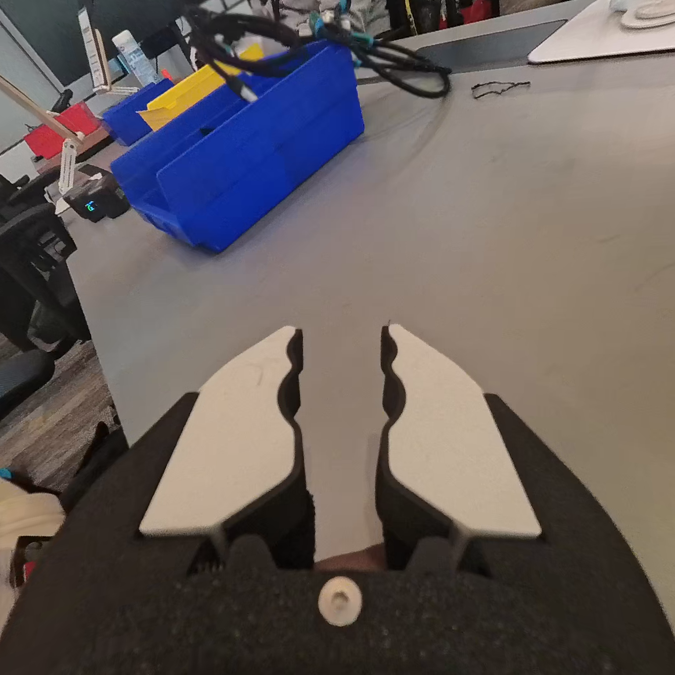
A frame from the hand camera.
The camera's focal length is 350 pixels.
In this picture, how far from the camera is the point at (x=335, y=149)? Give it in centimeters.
~47.5 centimeters
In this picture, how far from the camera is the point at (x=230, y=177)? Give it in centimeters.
~39.9 centimeters
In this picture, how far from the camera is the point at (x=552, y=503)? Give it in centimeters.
~6.4 centimeters
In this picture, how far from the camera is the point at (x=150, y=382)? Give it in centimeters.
~31.5 centimeters
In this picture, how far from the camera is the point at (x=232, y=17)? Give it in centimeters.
~40.3 centimeters
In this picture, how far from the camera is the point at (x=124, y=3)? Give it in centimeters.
~290.8 centimeters
